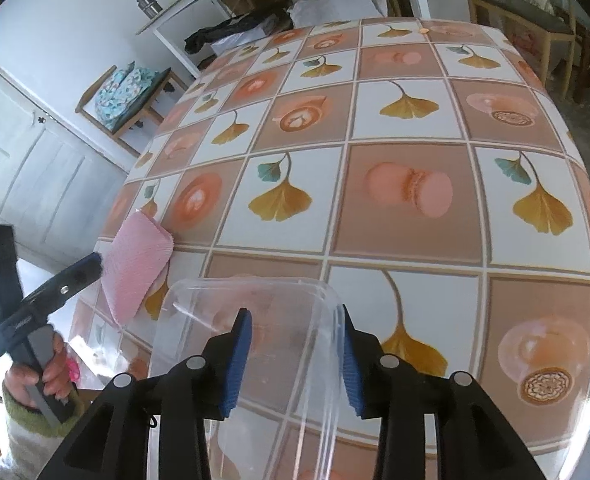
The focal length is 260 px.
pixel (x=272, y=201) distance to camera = 201mm
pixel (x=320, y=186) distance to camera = 188mm
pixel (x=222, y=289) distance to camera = 180mm
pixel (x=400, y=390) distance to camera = 60mm
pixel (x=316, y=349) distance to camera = 137mm
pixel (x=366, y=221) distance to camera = 160mm
